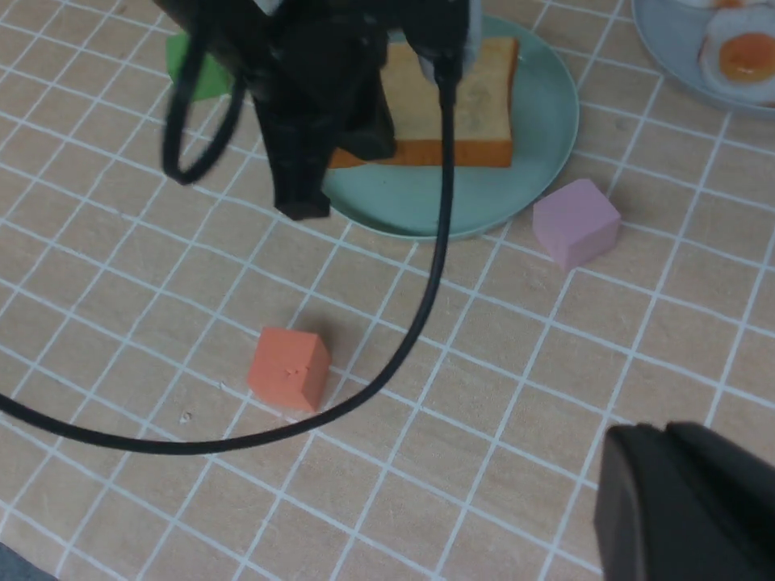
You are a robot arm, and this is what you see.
Check whether the width of the pink cube is under 0.025 meters. True or false?
False.
Can you tell how far the pink cube is from the camera?
0.421 meters.
